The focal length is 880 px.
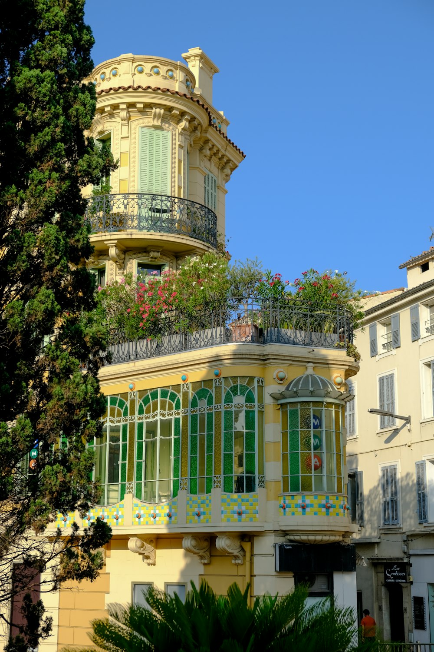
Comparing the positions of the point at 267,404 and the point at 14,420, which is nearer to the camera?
the point at 14,420

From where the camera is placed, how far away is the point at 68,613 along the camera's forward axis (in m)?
19.9

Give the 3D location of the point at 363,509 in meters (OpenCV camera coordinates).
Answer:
(5.38, 6.73, 32.28)

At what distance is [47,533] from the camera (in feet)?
66.5

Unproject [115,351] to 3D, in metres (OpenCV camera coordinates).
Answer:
(-2.40, 0.61, 20.80)

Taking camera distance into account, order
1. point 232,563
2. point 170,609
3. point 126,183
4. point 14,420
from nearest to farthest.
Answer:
point 170,609
point 14,420
point 232,563
point 126,183

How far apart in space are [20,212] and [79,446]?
3962 mm

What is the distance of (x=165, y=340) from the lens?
20109mm

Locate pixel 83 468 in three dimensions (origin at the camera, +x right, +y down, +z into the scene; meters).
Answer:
(-2.13, 2.28, 14.02)

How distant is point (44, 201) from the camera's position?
14.1m

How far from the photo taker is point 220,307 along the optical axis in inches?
763

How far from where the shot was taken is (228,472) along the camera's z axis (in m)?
17.9

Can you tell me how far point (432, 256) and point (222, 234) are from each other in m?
9.06

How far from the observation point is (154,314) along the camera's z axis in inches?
808

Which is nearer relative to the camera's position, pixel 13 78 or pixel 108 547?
pixel 13 78

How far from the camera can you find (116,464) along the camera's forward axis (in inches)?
778

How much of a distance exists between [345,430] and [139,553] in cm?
514

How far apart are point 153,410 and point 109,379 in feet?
4.88

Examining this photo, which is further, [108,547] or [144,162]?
[144,162]

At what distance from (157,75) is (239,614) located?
17905 millimetres

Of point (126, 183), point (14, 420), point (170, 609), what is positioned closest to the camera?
point (170, 609)

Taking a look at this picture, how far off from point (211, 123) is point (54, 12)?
37.2 feet

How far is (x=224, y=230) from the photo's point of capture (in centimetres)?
2750
